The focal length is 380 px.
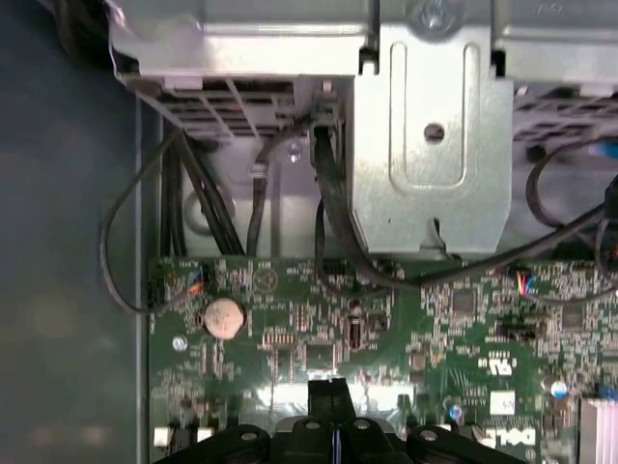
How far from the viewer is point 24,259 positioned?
115 millimetres

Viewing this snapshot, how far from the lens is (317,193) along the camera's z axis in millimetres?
210

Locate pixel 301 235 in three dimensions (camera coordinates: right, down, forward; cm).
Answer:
(-0.3, 0.0, 21.0)

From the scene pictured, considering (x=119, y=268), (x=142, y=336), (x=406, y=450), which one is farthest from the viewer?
(x=142, y=336)

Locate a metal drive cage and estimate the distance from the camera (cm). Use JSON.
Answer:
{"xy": [429, 145], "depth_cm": 11.4}

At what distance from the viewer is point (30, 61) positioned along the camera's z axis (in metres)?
0.116

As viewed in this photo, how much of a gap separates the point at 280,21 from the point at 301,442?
116 millimetres

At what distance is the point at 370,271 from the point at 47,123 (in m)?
0.119

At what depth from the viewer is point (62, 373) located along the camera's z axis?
13.3 cm

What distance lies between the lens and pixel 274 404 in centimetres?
19.8

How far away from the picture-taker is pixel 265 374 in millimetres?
198

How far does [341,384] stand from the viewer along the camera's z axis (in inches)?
5.64

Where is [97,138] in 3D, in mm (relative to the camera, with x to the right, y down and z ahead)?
(-84, -39, 152)

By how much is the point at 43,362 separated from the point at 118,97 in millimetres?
111

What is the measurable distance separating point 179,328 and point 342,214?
0.120m

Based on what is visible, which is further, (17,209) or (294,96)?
(294,96)

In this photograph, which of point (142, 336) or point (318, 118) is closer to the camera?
point (318, 118)

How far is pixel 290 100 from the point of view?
14.0cm
